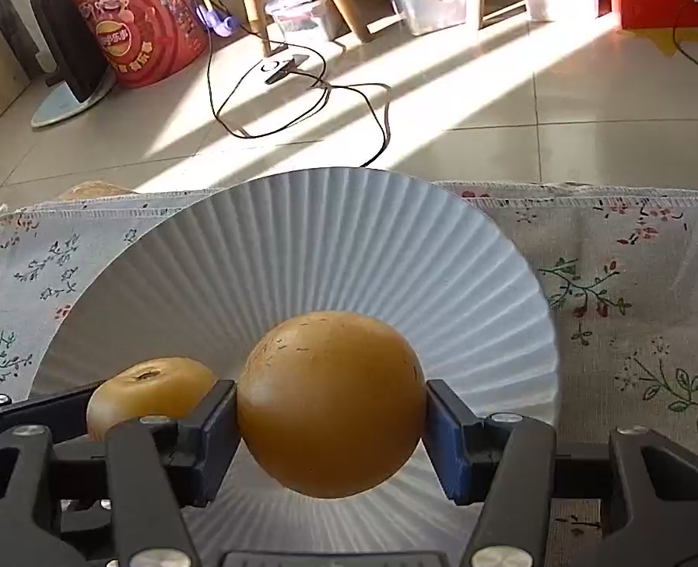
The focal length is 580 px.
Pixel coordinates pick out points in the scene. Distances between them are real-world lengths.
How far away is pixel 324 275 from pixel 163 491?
179 millimetres

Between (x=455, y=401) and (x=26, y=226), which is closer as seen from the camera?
(x=455, y=401)

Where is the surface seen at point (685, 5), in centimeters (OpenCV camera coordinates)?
(60.8, -48.7, 82.1)

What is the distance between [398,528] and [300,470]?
67mm

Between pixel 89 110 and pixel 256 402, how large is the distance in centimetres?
138.5

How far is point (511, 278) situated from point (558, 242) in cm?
5.8

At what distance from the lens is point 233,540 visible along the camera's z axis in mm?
185

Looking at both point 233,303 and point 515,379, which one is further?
point 233,303

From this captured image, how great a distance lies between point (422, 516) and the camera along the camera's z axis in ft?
0.546

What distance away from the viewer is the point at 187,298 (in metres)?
0.257

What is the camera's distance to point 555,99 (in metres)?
0.828

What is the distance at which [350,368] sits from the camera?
11.8cm

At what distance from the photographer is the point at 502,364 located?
0.185 metres

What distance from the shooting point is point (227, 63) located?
1.178m

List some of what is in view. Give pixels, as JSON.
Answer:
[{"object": "cable", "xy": [320, 82]}]

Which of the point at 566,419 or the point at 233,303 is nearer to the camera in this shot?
the point at 566,419

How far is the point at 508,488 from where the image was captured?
75 mm

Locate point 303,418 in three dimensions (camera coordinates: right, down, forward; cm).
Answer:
(-0.9, 2.7, 11.6)
